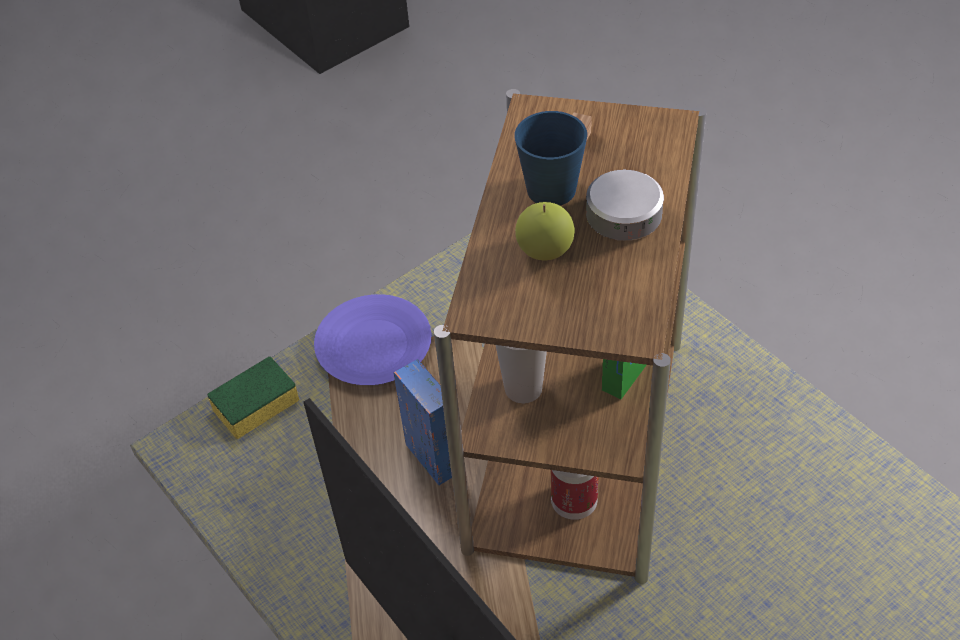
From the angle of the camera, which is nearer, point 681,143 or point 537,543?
point 681,143

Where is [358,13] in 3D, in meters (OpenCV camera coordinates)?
(-0.320, -0.808, 3.291)

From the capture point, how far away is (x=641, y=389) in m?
1.52

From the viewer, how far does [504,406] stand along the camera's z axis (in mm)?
1514

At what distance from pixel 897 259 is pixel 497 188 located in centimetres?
163.4

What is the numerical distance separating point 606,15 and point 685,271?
1.88 m

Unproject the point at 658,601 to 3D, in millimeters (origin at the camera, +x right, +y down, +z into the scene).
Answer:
(227, 359, 1590)

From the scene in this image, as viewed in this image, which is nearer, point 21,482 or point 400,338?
point 400,338

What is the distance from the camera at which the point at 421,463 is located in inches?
68.54

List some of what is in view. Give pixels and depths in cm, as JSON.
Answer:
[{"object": "cup", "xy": [551, 142], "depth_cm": 142.3}, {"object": "box", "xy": [423, 419], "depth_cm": 162.4}]

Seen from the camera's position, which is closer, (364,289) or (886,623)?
(886,623)

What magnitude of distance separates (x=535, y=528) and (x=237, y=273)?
142.6cm

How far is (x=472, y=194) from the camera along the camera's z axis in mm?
3004

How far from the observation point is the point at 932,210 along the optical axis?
289.0 centimetres

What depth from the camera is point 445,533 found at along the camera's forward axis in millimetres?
1669

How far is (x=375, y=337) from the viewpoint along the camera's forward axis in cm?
189.2

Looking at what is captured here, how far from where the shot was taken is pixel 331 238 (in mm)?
2932

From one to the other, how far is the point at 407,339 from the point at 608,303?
618 mm
